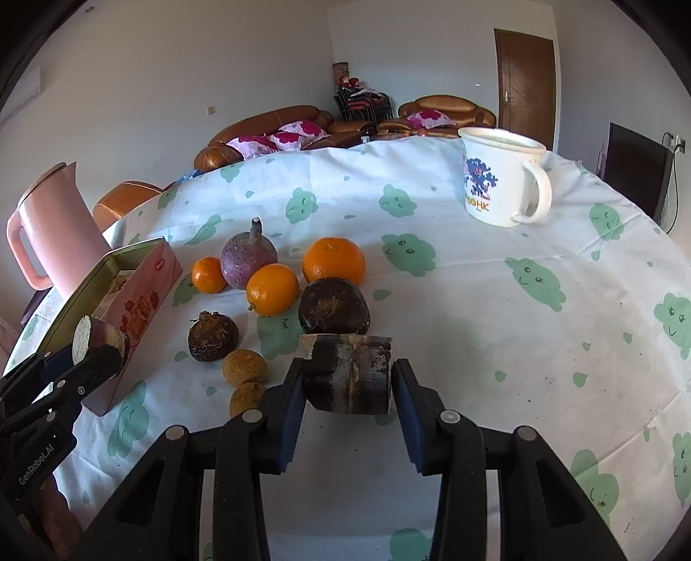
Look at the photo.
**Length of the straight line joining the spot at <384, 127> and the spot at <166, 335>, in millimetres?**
The vector from the spot at <384, 127> to the spot at <166, 335> has a length of 3465 mm.

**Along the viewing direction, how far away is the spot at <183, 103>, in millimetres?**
Relative to the camera, the spot at <183, 103> sits at a depth of 1705 mm.

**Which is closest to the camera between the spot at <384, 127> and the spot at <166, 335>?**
Of the spot at <384, 127> and the spot at <166, 335>, nearest the camera position is the spot at <166, 335>.

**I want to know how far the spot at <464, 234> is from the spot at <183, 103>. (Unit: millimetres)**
Going straight from the spot at <464, 234> to the spot at <183, 103> covers 2941 mm.

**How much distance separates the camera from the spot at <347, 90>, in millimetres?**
The spot at <347, 90> has a depth from the camera of 3020 mm.

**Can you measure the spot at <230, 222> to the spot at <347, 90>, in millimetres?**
Measured in 3D, the distance from the spot at <230, 222> to the spot at <347, 90> is 3983 mm.

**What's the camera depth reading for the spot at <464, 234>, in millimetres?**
The range from the camera to the spot at <464, 234> is 243 mm.

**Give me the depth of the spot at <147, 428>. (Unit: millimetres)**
Judging by eye, the spot at <147, 428> is 129 mm from the camera.

